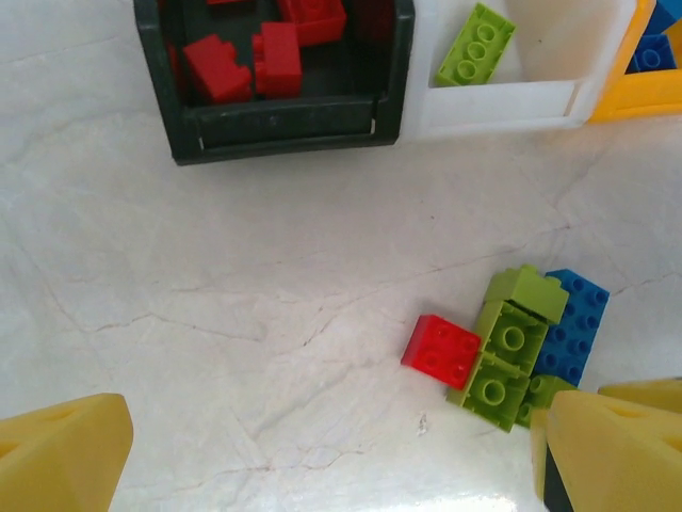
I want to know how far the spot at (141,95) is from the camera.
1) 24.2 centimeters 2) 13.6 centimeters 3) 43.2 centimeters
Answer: 1
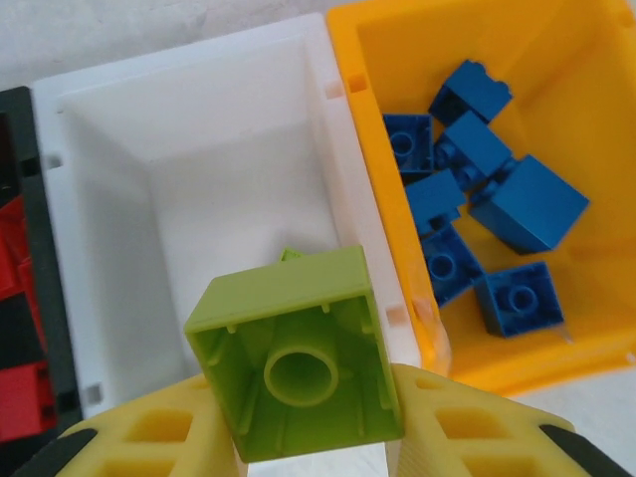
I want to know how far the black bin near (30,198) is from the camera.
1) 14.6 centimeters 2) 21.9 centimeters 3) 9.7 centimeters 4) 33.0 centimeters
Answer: 1
